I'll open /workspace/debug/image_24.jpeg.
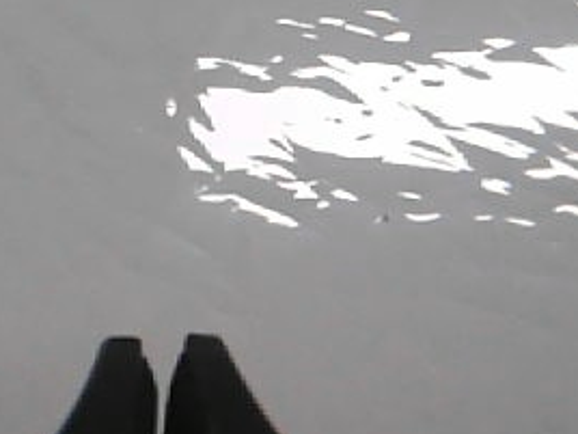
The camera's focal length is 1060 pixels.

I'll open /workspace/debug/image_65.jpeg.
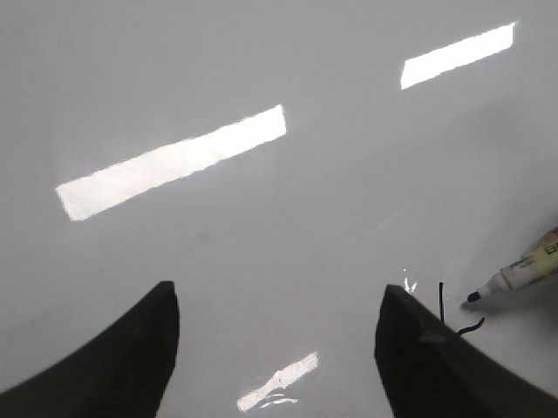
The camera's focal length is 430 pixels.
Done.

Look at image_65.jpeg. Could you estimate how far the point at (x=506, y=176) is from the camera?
Roughly 11.9 in
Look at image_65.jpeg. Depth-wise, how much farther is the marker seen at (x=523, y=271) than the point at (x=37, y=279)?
Roughly 2.8 in
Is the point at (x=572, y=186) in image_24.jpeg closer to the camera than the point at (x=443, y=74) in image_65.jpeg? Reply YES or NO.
YES
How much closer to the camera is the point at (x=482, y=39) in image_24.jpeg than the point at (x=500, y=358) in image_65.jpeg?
1.8 in
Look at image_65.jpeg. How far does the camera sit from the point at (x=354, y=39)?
Roughly 11.9 in
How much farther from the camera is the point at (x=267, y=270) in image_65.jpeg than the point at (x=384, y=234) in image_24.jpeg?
1.5 in
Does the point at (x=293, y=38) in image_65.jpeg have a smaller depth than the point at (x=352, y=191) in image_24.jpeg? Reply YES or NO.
NO
